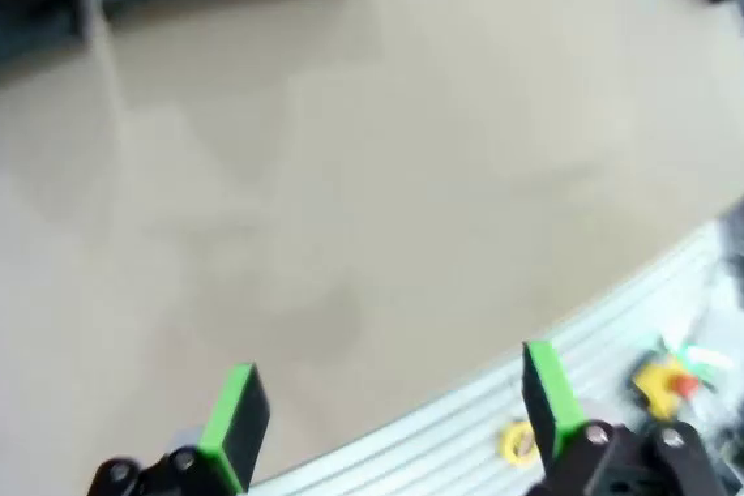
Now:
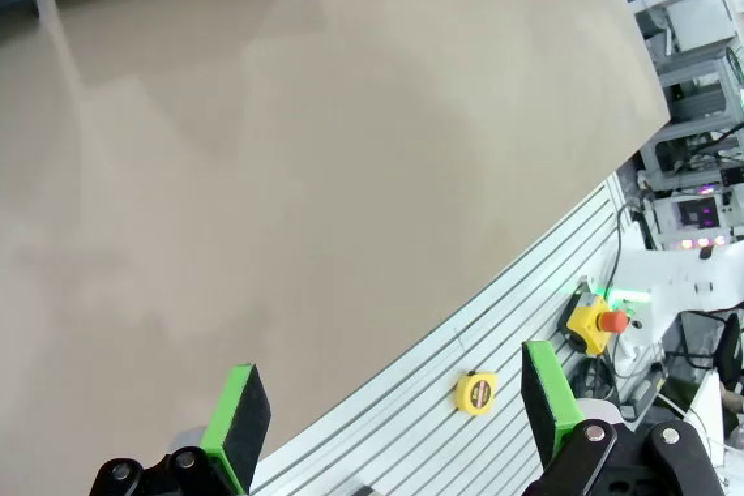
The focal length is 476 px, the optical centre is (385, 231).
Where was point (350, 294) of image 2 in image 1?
[374, 337]
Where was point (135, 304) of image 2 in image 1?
[155, 320]
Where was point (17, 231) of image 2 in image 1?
[56, 240]
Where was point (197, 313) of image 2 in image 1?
[214, 337]
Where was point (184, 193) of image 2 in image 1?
[213, 221]
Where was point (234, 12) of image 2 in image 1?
[282, 39]
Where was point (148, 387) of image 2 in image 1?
[159, 395]
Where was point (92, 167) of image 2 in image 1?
[127, 188]
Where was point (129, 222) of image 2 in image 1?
[158, 243]
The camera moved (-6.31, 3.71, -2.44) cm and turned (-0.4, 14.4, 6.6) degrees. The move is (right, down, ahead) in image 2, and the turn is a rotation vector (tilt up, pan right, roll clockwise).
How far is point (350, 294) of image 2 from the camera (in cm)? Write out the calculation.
Same point in image 1: (374, 337)
Lens distortion: small
Without the rotation = (374, 337) rotated by (0.4, -14.4, -6.6) degrees = (264, 345)
Shift in x = 264 - 350 = -86 px
Pixels from centre = 264 - 385 = -121 px
Depth = (focal length · move right - pixels from centre · move ahead) / shift = (476 · (-6.31) - (-121) · (-2.44)) / (-86) = (-3003.56 - 295.24) / (-86) = -3298.8 / (-86) = 38.4 cm
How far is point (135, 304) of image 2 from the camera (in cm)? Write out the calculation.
Same point in image 1: (155, 320)
Lens distortion: too large to triangulate
Depth by eye ≈ 29.4 cm
